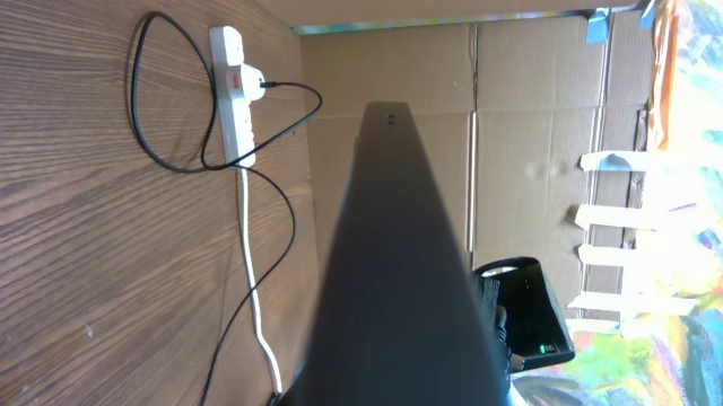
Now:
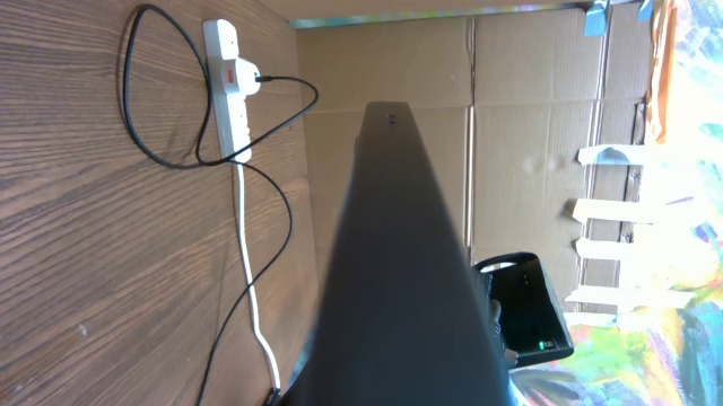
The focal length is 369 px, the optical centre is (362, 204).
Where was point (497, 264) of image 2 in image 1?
[499, 269]
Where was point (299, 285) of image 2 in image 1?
[302, 290]
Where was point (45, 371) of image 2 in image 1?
[52, 372]
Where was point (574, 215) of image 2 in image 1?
[576, 221]
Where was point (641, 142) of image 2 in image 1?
[643, 149]
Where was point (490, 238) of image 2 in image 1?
[493, 243]
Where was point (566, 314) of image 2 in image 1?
[569, 320]
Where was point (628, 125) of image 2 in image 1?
[630, 132]
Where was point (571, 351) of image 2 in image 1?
[572, 355]
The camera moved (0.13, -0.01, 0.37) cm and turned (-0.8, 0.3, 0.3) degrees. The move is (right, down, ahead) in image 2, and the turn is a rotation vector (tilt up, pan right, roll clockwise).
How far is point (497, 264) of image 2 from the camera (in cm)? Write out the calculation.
In image 1: (499, 269)
Lens distortion: small
Corrected for the turn = (499, 269) rotated by (0.8, -0.3, -0.3) degrees = (497, 263)
Disparity in y = 263 − 264 = -1 px, too small to triangulate
Estimated depth ≈ 25.5 cm
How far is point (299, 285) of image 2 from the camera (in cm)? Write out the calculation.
In image 1: (302, 290)
Lens distortion: small
Corrected for the turn = (302, 290) rotated by (0.8, -0.3, -0.3) degrees = (301, 285)
Disparity in x = 301 − 299 = 2 px, too small to triangulate
Estimated depth ≈ 93.3 cm
